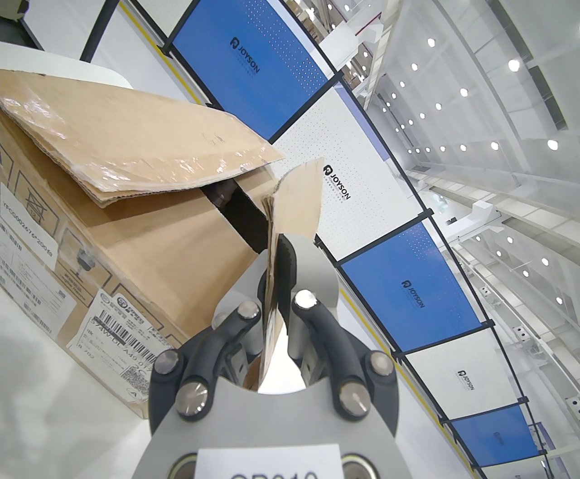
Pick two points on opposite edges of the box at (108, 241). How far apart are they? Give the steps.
Physical span ≈ 24.6 cm
Endpoints: (79, 363), (145, 93)
Span in the image = √((145 - 79)² + (363 - 93)²) = 278 px
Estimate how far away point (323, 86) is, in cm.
198.0
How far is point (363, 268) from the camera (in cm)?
254.1
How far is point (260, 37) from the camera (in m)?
1.954
